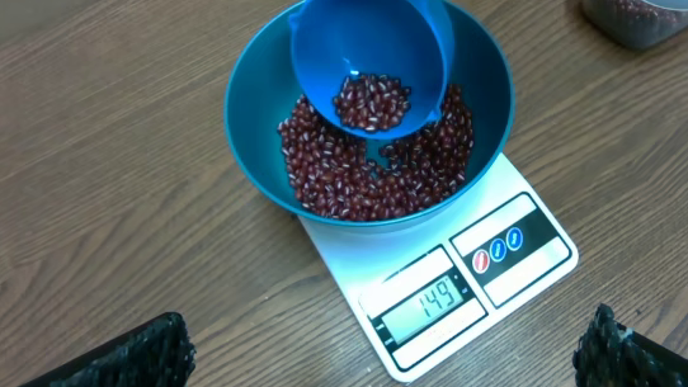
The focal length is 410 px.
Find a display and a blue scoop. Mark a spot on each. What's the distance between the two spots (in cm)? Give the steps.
Display: at (437, 298), depth ≈ 27.2 cm
Blue scoop: at (372, 27), depth ≈ 20.4 cm
Offset across the image ≈ 15.7 cm
Depth offset = 27.2 - 20.4 = 6.8 cm
Straight-line distance = sqrt(offset across the image^2 + depth offset^2) = sqrt(15.7^2 + 6.8^2) = 17.1 cm
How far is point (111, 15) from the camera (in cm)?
41.3
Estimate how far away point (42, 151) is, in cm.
35.0
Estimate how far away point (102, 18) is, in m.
0.413
